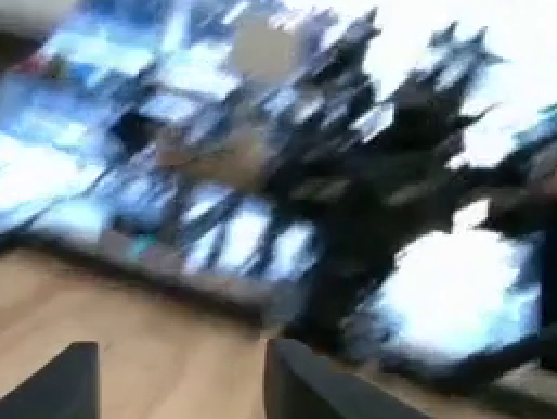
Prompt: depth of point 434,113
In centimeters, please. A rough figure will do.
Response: Looks like 61 centimeters.

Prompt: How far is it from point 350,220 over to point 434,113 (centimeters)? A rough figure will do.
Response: Looks like 11 centimeters.

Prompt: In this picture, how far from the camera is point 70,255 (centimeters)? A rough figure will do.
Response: Maybe 80 centimeters.

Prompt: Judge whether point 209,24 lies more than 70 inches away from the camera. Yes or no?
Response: Yes.

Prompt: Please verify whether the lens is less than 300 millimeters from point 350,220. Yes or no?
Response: No.

